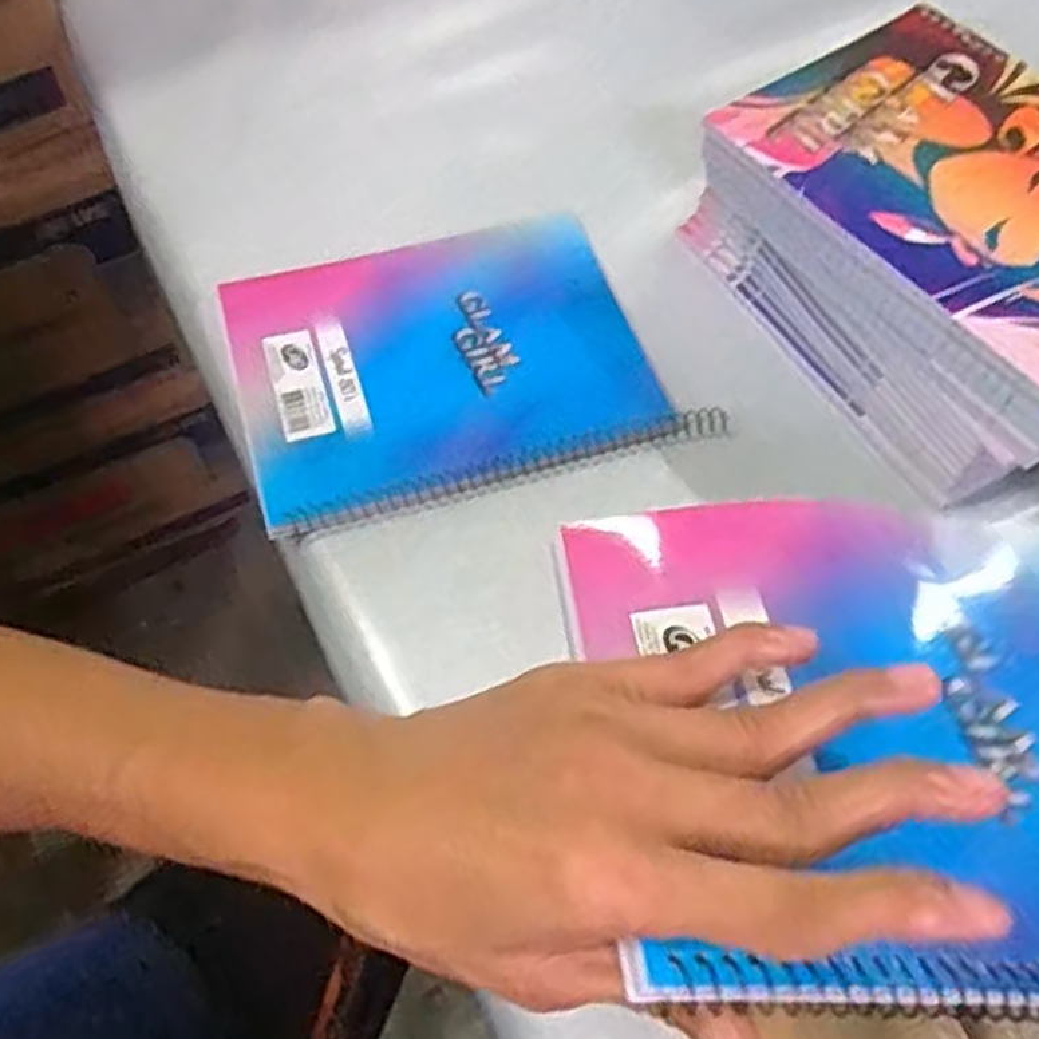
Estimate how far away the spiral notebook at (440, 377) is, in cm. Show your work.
Edges: (266, 528), (726, 415)
True size ≈ 23.3 cm
Size in the image = sqrt((726 - 266)^2 + (528 - 415)^2) = 474 px
Focal length ≈ 1010 px
Distance from the camera = focal length * true size / size in the image = 1010 * 23.3 / 474 = 49.6 cm
